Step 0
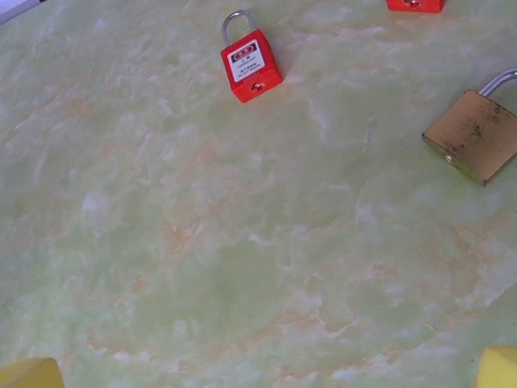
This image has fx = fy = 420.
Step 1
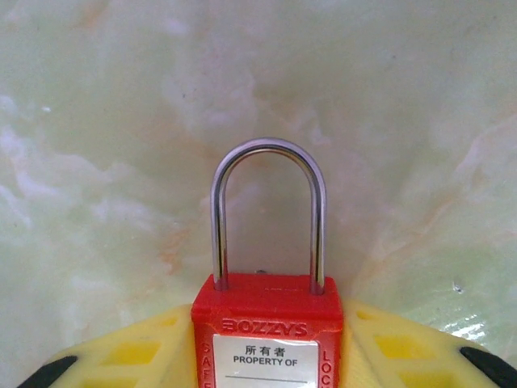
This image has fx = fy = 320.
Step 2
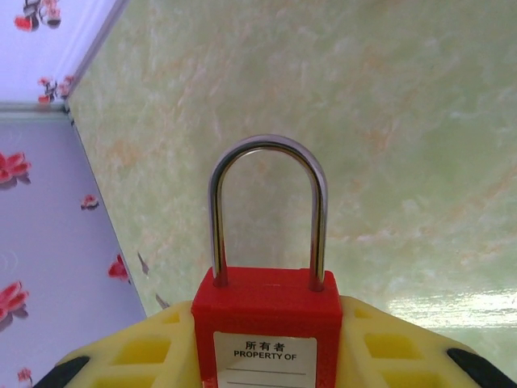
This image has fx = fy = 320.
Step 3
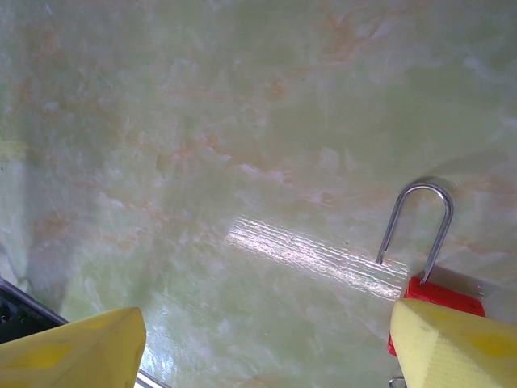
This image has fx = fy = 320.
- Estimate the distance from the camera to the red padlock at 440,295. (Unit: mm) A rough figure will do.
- 177 millimeters
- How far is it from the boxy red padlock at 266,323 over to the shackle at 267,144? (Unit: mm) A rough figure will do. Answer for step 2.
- 45 millimeters
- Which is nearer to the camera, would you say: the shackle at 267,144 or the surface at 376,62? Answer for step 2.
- the shackle at 267,144
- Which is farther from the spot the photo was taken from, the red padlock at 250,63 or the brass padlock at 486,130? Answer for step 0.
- the red padlock
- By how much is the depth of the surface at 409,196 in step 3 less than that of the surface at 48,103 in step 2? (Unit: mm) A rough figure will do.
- 543 millimeters
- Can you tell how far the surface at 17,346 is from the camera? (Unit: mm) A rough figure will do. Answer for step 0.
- 376 millimeters
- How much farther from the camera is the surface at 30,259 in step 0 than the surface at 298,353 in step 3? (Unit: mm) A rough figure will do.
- 161 millimeters
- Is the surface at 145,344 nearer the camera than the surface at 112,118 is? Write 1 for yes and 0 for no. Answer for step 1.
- 1
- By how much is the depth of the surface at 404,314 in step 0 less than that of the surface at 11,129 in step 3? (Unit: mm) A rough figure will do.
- 118 millimeters
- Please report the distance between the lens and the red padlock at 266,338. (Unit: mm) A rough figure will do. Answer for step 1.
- 77 millimeters
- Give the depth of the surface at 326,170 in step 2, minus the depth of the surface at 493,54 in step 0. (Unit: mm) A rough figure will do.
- 73 millimeters
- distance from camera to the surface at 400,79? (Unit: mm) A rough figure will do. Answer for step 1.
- 82 millimeters
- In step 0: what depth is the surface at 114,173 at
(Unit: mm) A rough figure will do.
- 391 millimeters
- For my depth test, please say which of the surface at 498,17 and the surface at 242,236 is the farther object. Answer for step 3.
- the surface at 242,236
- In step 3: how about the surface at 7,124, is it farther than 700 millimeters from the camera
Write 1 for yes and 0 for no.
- 0
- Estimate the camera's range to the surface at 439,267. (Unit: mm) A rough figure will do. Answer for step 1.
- 91 millimeters
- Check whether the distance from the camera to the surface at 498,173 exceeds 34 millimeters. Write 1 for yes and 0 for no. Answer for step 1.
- 1
